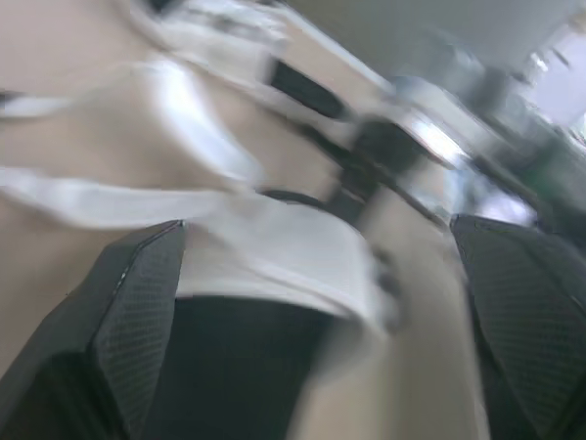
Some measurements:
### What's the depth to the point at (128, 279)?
The point at (128, 279) sits about 6.6 cm away.

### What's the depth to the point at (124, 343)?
The point at (124, 343) sits about 6.3 cm away.

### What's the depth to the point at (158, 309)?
The point at (158, 309) sits about 8.1 cm away.

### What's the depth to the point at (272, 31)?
The point at (272, 31) sits about 38.3 cm away.

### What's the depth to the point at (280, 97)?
The point at (280, 97) sits about 39.1 cm away.

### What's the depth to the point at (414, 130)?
The point at (414, 130) sits about 22.4 cm away.

